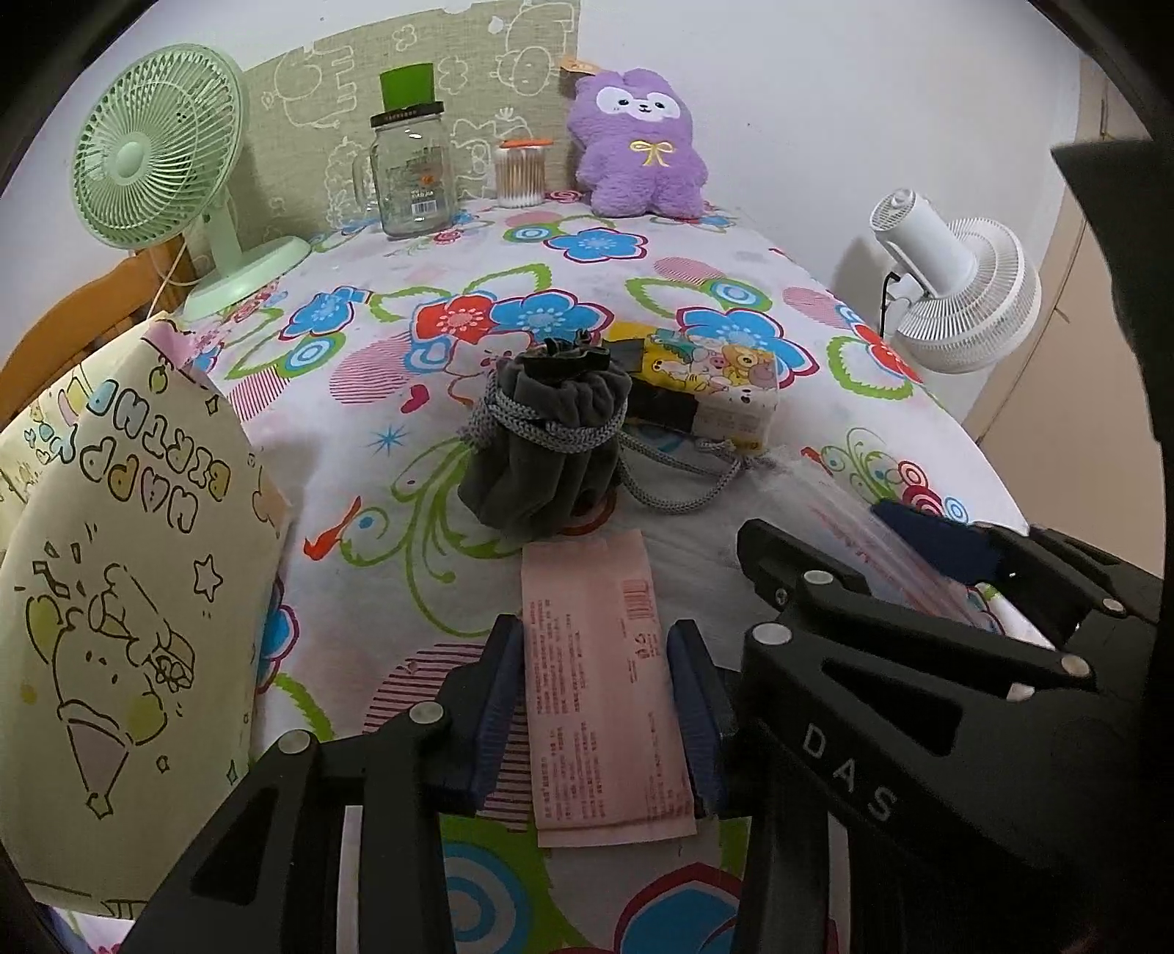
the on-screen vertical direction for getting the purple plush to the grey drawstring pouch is down
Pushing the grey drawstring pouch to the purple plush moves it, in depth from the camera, farther
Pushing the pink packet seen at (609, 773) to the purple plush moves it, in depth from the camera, farther
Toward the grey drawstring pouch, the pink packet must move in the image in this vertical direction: up.
